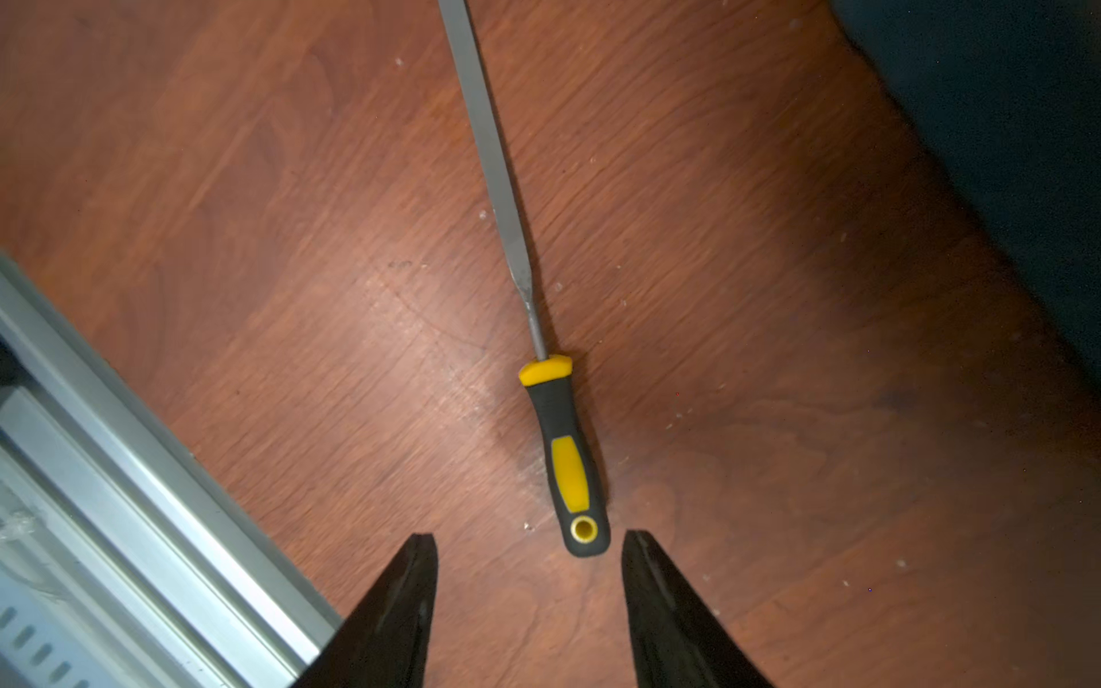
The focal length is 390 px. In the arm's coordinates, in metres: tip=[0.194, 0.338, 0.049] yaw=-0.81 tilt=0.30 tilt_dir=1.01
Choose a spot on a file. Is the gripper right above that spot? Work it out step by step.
File: at (560, 441)
Spot straight below the gripper: (545, 485)
Offset right in the picture: about 0.005 m
Offset up in the picture: about 0.014 m
Picture right, in the arm's axes = (cos(yaw), sin(yaw)) = (cos(-0.81), sin(-0.81)) = (0.689, -0.724)
Picture up, in the arm's axes = (-sin(yaw), cos(yaw)) = (0.724, 0.689)
Move = offset right * picture right + offset up * picture up = 0.005 * (0.689, -0.724) + 0.014 * (0.724, 0.689) = (0.014, 0.006) m
Target = tip + move = (0.194, 0.338) + (0.014, 0.006) = (0.208, 0.344) m
Distance to move = sqrt(0.014^2 + 0.006^2) = 0.015 m
Lined up (within 0.02 m)? 0.015 < 0.02, so yes
